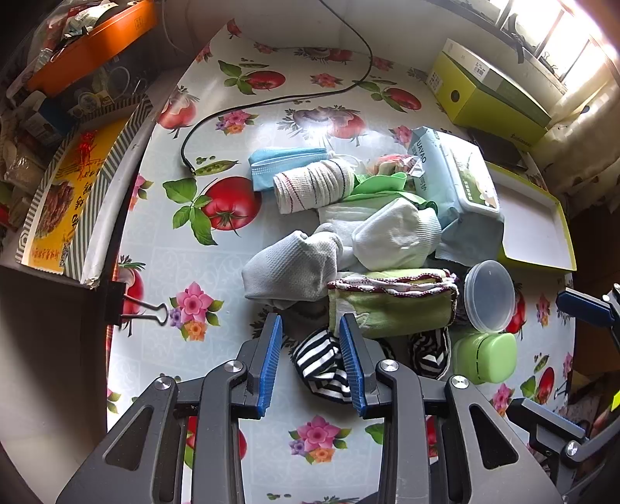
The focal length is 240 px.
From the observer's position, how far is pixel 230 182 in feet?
0.829

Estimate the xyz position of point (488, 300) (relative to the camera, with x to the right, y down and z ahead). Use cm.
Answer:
(16.8, 3.7, 17.3)

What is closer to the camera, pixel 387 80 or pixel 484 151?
pixel 484 151

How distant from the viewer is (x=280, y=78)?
1.049 ft

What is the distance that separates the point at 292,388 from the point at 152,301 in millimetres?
168

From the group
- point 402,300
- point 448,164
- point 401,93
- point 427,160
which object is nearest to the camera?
point 402,300

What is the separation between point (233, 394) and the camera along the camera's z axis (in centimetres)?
7.0

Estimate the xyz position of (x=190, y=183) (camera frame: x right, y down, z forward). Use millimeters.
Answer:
(-141, -91, 249)

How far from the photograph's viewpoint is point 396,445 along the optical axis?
45 mm

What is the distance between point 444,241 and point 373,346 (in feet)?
0.560

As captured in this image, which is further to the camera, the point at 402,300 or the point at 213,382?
the point at 402,300

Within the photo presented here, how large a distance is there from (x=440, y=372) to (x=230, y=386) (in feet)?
0.682

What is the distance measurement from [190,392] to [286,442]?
17.3 cm

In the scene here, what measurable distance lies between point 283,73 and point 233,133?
0.179 metres

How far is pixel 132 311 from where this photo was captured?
0.203 meters

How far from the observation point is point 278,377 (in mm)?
200

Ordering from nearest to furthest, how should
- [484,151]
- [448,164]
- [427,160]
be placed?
[448,164] → [427,160] → [484,151]

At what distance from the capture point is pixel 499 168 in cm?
26.2

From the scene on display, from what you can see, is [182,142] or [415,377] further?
[182,142]

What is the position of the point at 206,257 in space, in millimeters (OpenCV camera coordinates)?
(-104, -3, 227)

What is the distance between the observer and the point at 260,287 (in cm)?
18.8

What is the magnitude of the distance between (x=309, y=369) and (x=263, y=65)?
48.1cm

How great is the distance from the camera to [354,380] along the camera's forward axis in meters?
0.080
